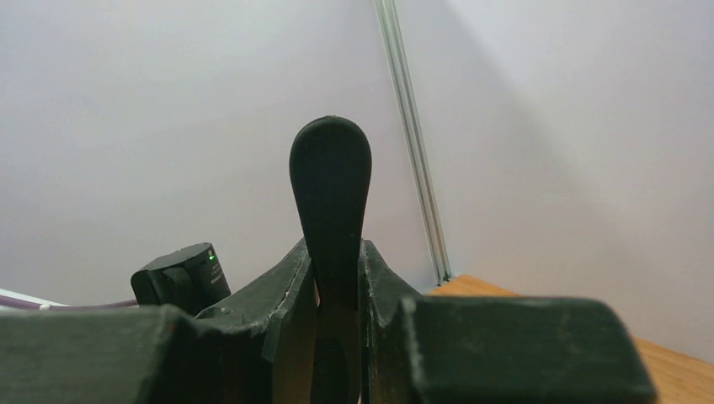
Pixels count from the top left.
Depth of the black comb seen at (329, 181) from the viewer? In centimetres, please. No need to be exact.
The depth is 10 cm.
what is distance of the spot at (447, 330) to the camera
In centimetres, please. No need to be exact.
I'd estimate 3 cm.
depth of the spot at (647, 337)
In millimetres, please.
573 mm, roughly.
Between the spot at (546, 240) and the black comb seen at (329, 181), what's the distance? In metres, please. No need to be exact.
About 0.70 m, straight-line.
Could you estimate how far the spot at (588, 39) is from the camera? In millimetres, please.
About 511 mm.
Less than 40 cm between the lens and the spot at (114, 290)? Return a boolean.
false
